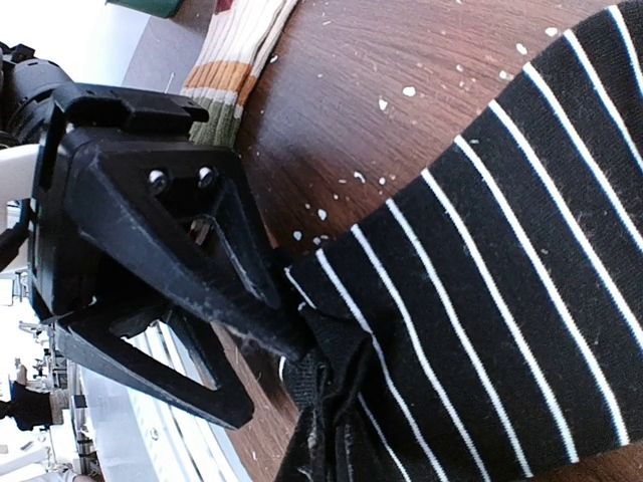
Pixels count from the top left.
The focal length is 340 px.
Q: Need to know the nearer one: the surface at (x=410, y=412) or the surface at (x=349, y=66).
A. the surface at (x=349, y=66) B. the surface at (x=410, y=412)
A: B
Q: So how far away from us is the surface at (x=475, y=87) in this picture?
A. 7.9 cm B. 13.5 cm C. 23.0 cm
A: A
Q: What depth does the camera see the surface at (x=248, y=364) at?
A. 9.5 cm B. 13.3 cm C. 4.8 cm D. 6.8 cm
A: B
Q: whether the surface at (x=266, y=107) is farther from the viewer than the surface at (x=508, y=418)
A. Yes B. No
A: A
Q: Is the surface at (x=513, y=249) at less than 10 cm from the camera?
A. Yes B. No
A: A
